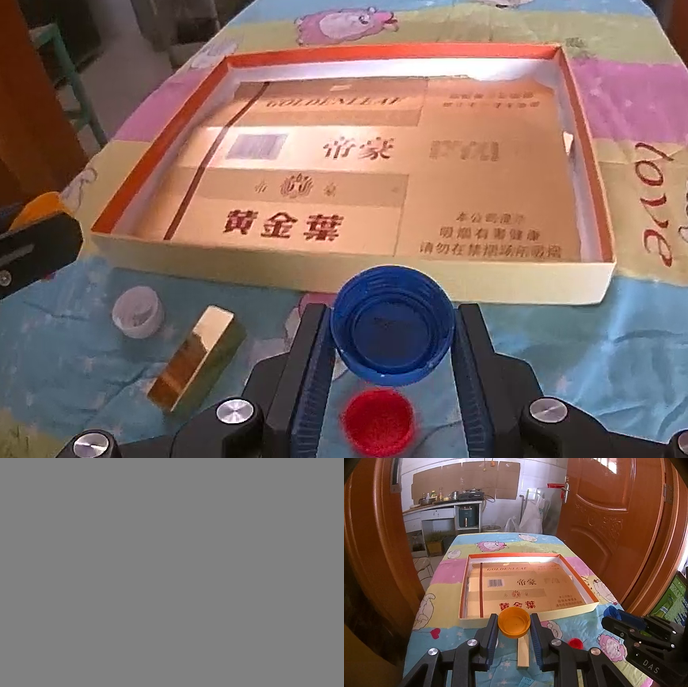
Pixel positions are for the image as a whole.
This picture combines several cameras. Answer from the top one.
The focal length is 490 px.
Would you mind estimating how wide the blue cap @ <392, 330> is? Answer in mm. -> The real-world width of the blue cap @ <392, 330> is close to 31 mm.
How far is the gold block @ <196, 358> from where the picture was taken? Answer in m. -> The z-distance from the camera to the gold block @ <196, 358> is 0.211 m.
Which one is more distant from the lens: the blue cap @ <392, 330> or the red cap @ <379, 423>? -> For the blue cap @ <392, 330> versus the red cap @ <379, 423>, the deeper object is the red cap.
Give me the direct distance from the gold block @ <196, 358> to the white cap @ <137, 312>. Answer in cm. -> A string stretched from the gold block @ <196, 358> to the white cap @ <137, 312> would measure 5.9 cm.
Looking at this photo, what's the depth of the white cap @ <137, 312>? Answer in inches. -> The white cap @ <137, 312> sits 9.5 in from the camera.
